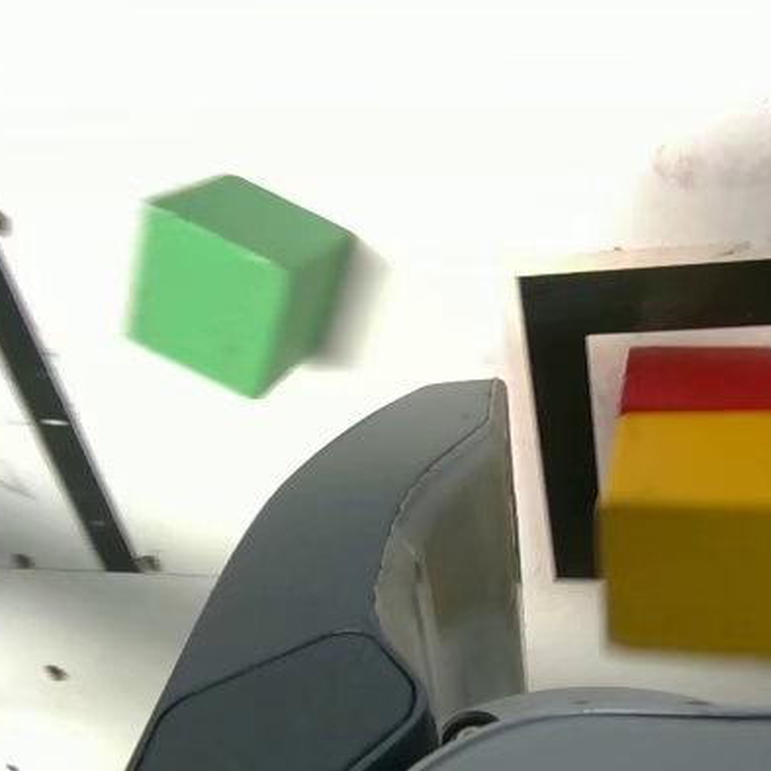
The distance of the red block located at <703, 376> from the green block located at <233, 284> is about 121 millimeters.
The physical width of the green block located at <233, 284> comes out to 62 millimeters.
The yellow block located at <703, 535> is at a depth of 151 millimeters.
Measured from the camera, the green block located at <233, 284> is 190 millimeters away.
